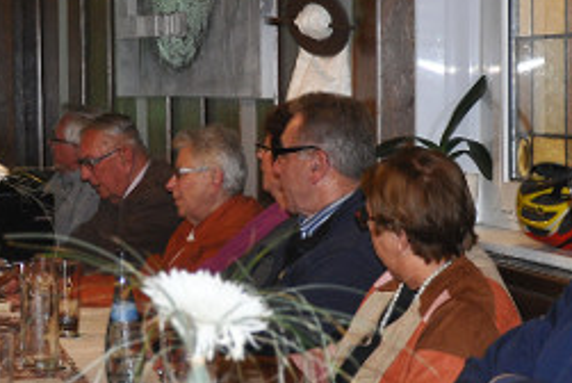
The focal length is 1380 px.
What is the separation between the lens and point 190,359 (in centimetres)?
139

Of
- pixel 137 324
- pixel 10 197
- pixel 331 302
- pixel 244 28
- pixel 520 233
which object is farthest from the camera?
pixel 10 197

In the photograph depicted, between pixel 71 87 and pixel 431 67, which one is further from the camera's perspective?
pixel 71 87

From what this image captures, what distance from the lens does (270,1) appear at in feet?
16.6

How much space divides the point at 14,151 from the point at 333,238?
4.54 meters

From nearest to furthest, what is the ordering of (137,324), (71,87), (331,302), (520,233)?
(137,324) < (331,302) < (520,233) < (71,87)

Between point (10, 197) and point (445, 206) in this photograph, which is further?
point (10, 197)

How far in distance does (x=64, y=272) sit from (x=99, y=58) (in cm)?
375

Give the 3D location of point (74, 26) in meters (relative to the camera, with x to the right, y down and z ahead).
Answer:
(-1.14, -0.89, 7.40)

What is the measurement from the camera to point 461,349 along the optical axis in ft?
8.87

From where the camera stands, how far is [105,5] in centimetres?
686

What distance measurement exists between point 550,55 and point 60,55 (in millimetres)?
4058

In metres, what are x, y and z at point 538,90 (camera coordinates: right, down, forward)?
(0.76, -0.31, 4.20)

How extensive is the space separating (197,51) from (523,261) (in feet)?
7.52

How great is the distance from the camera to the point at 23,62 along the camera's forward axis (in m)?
7.76

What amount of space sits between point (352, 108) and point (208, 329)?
8.15 feet

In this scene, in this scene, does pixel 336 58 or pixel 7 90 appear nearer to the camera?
pixel 336 58

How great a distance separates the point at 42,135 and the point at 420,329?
522 cm

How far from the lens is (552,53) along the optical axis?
412cm

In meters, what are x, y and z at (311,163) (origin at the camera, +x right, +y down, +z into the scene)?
(0.07, -0.08, 3.72)

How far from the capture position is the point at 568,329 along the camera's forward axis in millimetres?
2438

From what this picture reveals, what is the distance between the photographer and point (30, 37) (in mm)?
7725

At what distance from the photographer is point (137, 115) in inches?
261
